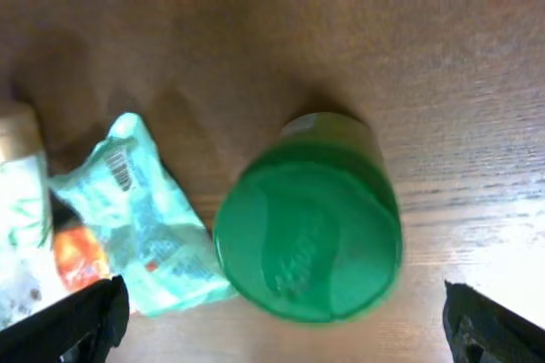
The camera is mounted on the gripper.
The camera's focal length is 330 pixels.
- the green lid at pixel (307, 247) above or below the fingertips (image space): above
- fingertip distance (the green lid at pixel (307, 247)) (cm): 1.9
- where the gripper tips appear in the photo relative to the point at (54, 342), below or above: above
